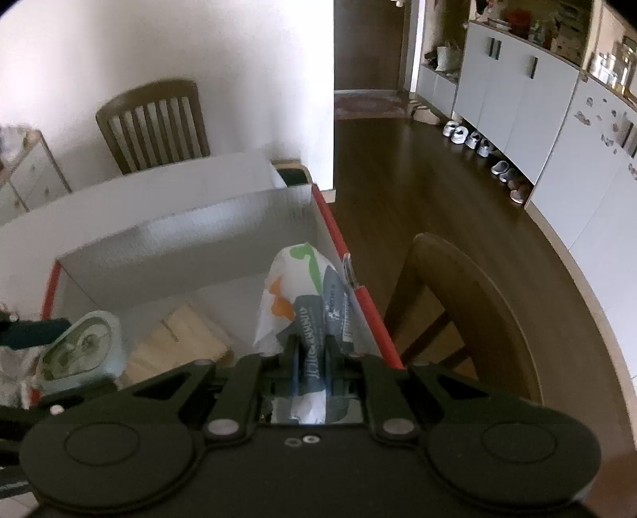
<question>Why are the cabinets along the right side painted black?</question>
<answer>They aren't black; the cabinets on the right are white.</answer>
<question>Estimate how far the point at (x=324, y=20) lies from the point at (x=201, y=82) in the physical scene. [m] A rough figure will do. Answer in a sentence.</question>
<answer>The 3D distance between the point at (x=201, y=82) and the point at (x=324, y=20) comes to 0.48 metres.</answer>
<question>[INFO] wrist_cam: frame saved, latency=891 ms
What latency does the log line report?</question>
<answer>891 ms</answer>
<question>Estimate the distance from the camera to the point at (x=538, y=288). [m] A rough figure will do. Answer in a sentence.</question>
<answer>The point at (x=538, y=288) lies at roughly 1.10 metres from the camera.</answer>
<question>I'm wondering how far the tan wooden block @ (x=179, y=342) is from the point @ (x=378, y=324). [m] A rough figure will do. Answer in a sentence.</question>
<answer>Taking depth into account, the point @ (x=378, y=324) and the tan wooden block @ (x=179, y=342) are 0.17 metres apart.</answer>
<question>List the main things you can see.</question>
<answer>Gripper, open box, plastic package, table, wooden chairs, shoes, white cabinets, door</answer>
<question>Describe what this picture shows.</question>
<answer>A dark gripper reaches over an open box on a white table, holding or touching a colourful plastic package, in a room with a dark wood floor, chairs and white cabinets.</answer>
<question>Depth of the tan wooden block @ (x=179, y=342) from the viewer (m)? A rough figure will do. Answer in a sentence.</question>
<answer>The z-distance from the camera to the tan wooden block @ (x=179, y=342) is 0.23 metres.</answer>
